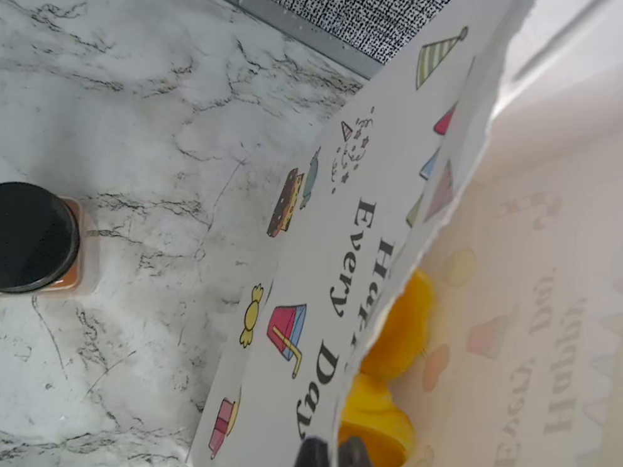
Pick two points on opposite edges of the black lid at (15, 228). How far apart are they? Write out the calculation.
Real span: about 4.2 cm
Edge pixels: (15, 182), (15, 292)
Span in pixels = 292 - 182 = 110 px
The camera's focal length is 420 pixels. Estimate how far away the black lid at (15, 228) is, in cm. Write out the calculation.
Depth = focal length * real span / span in pixels = 420 * 4.2 / 110 = 16.0 cm
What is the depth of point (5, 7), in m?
0.28
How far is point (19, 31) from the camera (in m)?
0.28
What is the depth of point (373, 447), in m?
0.19
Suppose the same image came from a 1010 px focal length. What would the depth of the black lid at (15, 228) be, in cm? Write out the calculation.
Depth = focal length * real span / span in pixels = 1010 * 4.2 / 110 = 38.6 cm
